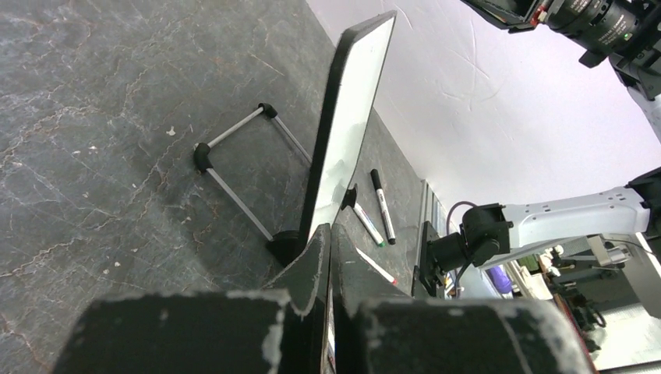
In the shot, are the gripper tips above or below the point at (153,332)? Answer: above
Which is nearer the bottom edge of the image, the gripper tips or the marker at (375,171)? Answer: the gripper tips
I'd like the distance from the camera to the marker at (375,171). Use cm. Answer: 59.0 centimetres
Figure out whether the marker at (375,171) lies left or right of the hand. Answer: right
